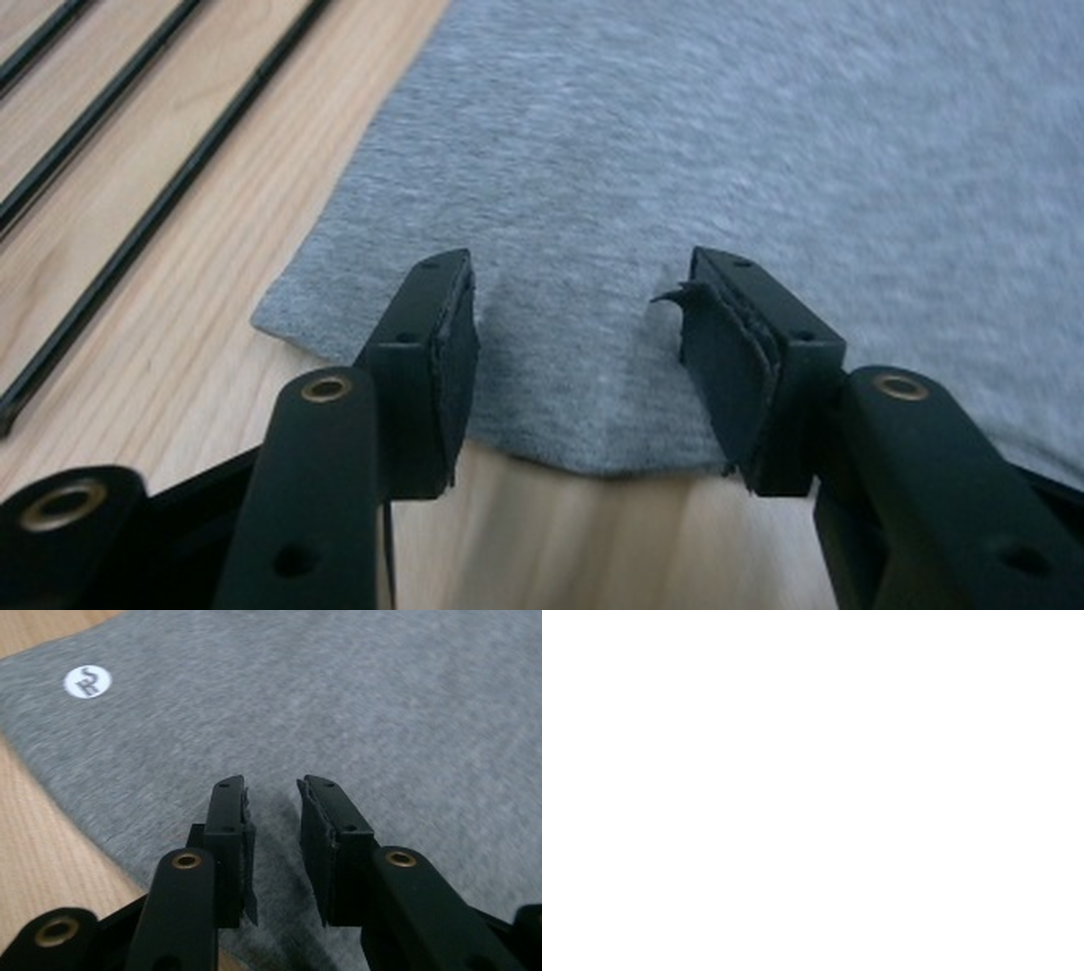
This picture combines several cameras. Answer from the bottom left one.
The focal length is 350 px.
i need the depth for the small white logo at pixel (89, 680)
Answer: About 5.6 in.
how wide the small white logo at pixel (89, 680) is?
Answer: About 0.8 in.
